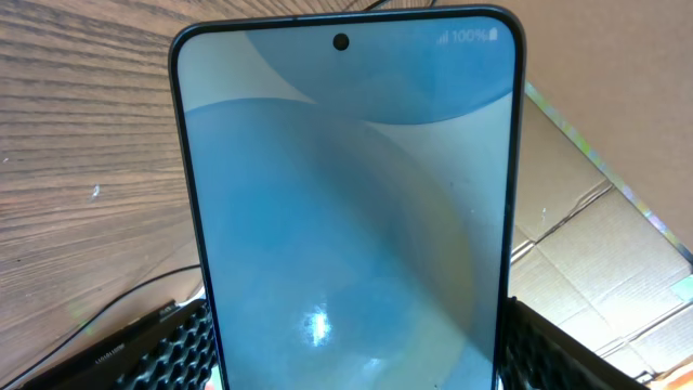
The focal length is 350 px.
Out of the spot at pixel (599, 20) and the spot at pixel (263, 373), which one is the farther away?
spot at pixel (599, 20)
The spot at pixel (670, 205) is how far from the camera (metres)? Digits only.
0.642
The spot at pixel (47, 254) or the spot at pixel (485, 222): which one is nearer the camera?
spot at pixel (485, 222)
